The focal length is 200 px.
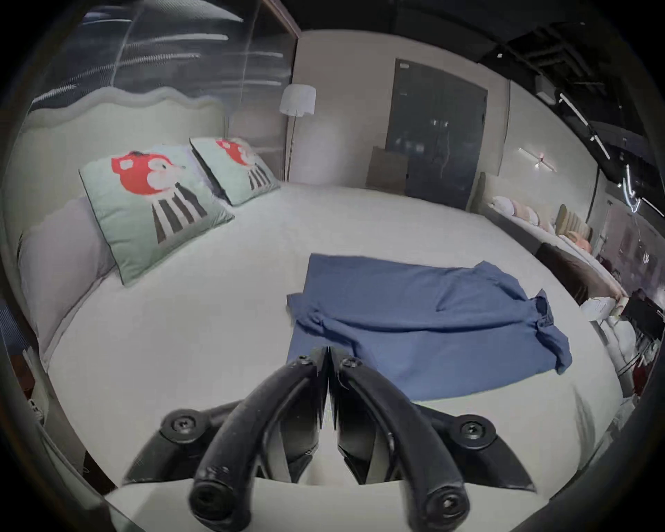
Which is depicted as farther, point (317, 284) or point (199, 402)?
point (317, 284)

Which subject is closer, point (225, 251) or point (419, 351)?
point (419, 351)

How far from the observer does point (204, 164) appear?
663mm

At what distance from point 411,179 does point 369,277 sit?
2671mm

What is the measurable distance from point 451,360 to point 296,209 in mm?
686

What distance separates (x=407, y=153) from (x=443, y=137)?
2.007ft

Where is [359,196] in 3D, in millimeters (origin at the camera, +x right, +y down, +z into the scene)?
(142, -370, 1013)

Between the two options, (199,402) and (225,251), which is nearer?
(199,402)

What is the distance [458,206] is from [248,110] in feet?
10.065

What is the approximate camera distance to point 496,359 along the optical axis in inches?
9.02

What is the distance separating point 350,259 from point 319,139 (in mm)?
2526

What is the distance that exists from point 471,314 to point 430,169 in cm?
277.9

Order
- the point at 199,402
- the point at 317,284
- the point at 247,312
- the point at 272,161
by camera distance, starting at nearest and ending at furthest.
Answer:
1. the point at 199,402
2. the point at 247,312
3. the point at 317,284
4. the point at 272,161

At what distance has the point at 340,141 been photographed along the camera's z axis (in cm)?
230.6

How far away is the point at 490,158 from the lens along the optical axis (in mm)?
2074

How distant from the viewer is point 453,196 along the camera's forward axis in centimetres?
253.8

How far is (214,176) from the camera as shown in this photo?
2.227ft

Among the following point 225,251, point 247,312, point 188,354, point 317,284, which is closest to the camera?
point 188,354

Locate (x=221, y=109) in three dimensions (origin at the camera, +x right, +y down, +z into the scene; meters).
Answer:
(-0.776, -1.083, 0.937)

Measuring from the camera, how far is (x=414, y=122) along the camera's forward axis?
2055mm

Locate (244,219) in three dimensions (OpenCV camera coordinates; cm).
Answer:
(-30.0, -15.4, 60.8)

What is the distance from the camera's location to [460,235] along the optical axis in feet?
2.342

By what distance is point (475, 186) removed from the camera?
2.368 metres
